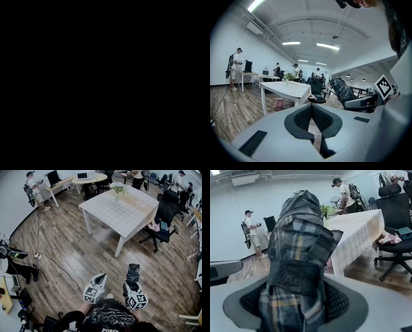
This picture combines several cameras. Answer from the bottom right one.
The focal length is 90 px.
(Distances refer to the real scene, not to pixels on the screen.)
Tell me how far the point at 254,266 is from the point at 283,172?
4359mm

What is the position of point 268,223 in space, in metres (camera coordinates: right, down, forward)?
(-1.418, -0.875, 2.769)

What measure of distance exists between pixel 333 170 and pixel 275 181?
4886 mm

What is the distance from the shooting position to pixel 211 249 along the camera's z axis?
236.8 centimetres

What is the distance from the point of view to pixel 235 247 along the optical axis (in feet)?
9.755

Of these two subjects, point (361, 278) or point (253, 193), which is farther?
point (253, 193)

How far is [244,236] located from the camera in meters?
3.106

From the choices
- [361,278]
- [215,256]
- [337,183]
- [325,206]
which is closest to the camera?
[325,206]

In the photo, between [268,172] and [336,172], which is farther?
[336,172]

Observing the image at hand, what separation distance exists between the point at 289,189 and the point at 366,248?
4.572 m

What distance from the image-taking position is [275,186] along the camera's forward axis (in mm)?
3381

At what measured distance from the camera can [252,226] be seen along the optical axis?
260.0 cm

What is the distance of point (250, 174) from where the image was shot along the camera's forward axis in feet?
6.791

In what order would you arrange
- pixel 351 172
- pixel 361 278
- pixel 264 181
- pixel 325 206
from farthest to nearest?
pixel 351 172 > pixel 264 181 > pixel 361 278 > pixel 325 206

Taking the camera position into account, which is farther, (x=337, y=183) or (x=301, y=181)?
(x=301, y=181)

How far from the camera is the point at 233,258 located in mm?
2999

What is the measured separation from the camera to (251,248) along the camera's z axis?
3.378 m

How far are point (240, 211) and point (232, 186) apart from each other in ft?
3.950

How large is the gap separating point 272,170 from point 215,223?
136.91 inches

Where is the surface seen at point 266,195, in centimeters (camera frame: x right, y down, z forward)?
(-196.6, -243.4, 324.3)

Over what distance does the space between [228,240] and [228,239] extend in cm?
7.8

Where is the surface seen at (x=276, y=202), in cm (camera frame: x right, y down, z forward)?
(-159.4, -220.7, 361.7)

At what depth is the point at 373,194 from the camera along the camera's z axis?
16.110ft
